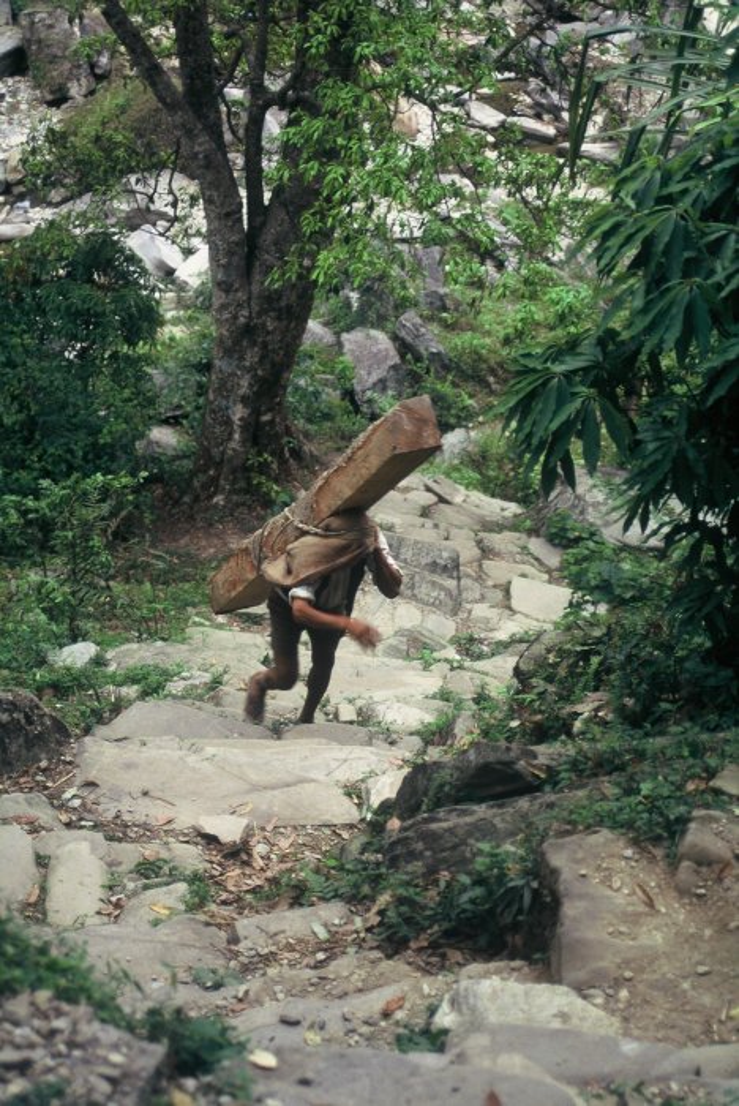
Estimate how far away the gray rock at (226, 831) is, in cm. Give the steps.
Opposite edges: (196, 822), (247, 835)
Actual size ≈ 25.7 cm
Size in the image = √((247 - 196)² + (835 - 822)²) = 53 px
Focal length ≈ 1380 px
Depth = focal length · actual size / size in the image = 1380 · 25.7 / 53 = 669.2 cm
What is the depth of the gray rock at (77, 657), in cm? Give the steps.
Opposite edges: (50, 663), (99, 649)
Actual size ≈ 37.6 cm
Size in the image = √((99 - 50)² + (663 - 649)²) = 51 px
Depth = focal length · actual size / size in the image = 1380 · 37.6 / 51 = 1017.4 cm
